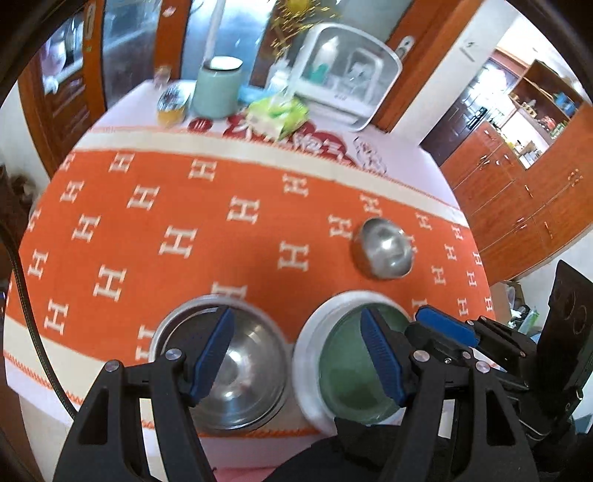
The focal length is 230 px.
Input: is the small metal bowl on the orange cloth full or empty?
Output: it looks empty
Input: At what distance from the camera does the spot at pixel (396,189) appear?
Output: 0.534 m.
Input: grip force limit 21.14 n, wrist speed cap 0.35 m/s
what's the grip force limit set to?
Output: 21.14 n
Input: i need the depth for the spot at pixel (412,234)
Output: 0.470 m.
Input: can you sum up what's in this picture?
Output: a robot's black grippers with blue pads reach over a table with an orange patterned cloth, a few bowls and some items at the far end, with wooden cabinets in the background.
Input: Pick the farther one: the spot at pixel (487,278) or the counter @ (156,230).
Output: The spot at pixel (487,278).
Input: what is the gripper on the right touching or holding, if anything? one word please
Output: unclear
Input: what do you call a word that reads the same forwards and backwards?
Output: a palindrome
